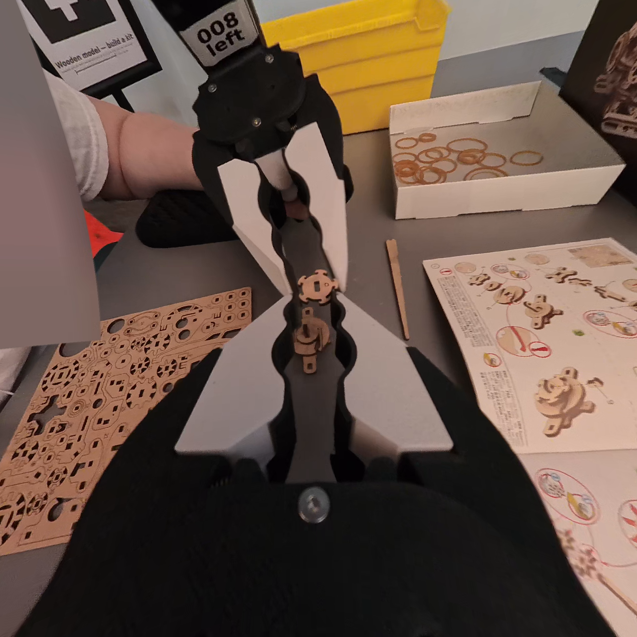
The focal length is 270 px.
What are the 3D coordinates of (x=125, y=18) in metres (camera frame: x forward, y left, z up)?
(0.590, 0.427, 0.663)

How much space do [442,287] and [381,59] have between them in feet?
0.979

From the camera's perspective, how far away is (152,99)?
6.403 ft

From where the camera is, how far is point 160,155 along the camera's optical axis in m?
0.309

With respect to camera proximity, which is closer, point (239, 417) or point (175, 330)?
point (239, 417)

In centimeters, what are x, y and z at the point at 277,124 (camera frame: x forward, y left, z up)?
(16.4, 2.5, 12.0)

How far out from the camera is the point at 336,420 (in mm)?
162

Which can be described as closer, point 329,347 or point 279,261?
point 279,261

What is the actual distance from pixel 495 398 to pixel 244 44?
254 millimetres

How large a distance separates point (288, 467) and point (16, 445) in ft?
0.660

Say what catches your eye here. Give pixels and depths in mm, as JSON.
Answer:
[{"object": "yellow bin", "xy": [361, 68], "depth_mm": 319}, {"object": "thin wooden stick", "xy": [398, 289], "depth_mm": 212}, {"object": "small wooden axle assembly", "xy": [309, 339], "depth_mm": 184}, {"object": "laser-cut wooden parts sheet", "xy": [104, 396], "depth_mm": 203}, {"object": "open instruction booklet", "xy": [534, 345], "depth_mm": 156}]

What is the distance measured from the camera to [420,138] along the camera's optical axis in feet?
1.115

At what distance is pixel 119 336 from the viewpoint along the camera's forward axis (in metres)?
0.236

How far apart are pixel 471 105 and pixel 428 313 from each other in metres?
0.304

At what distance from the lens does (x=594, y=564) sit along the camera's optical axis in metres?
0.114

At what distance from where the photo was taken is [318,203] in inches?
6.15

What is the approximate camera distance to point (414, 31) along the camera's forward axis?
0.288m

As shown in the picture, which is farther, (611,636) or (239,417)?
(239,417)
